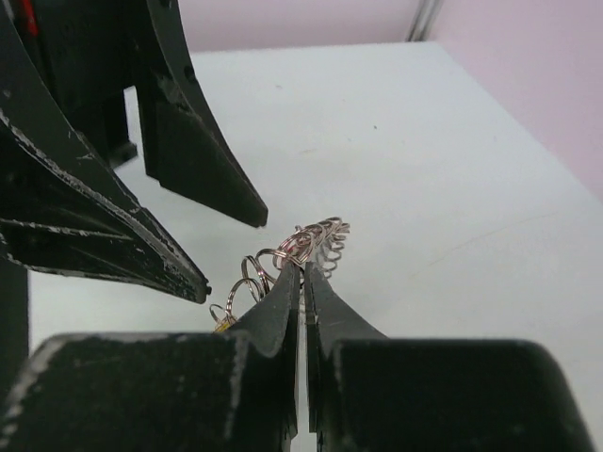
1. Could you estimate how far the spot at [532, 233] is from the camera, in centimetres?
46.6 centimetres
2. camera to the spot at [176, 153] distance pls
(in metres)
0.193 metres
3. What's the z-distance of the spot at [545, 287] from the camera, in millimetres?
419 millimetres
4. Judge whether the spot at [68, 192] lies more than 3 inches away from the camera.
Yep
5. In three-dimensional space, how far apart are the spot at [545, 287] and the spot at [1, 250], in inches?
19.2 inches
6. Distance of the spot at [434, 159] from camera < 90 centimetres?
Yep
